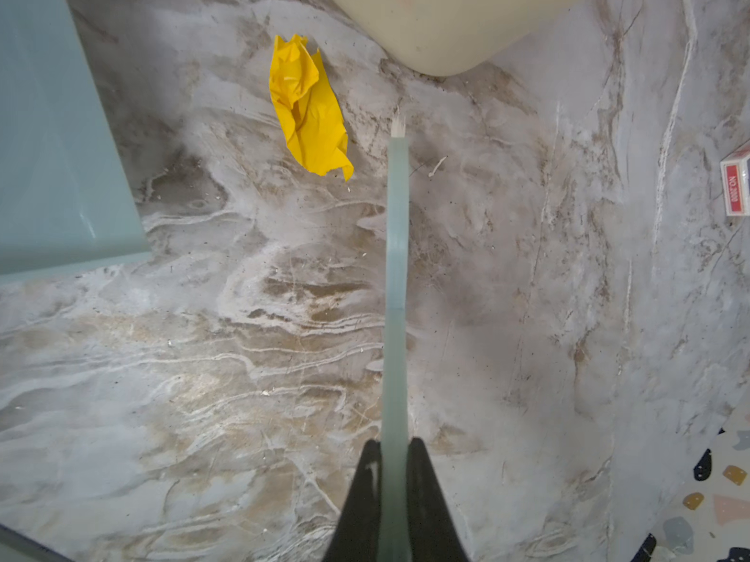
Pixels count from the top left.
(1) When rendering a z-buffer whose values increase with distance from the camera, which has the larger value, the brush handle at (392,531) or the yellow paper scrap at (303,97)?
Solution: the yellow paper scrap
(2) If a robot cleared objects in order of distance from the camera, nearest first, would the yellow paper scrap at (303,97) be cleared before the brush handle at (392,531)?
Solution: no
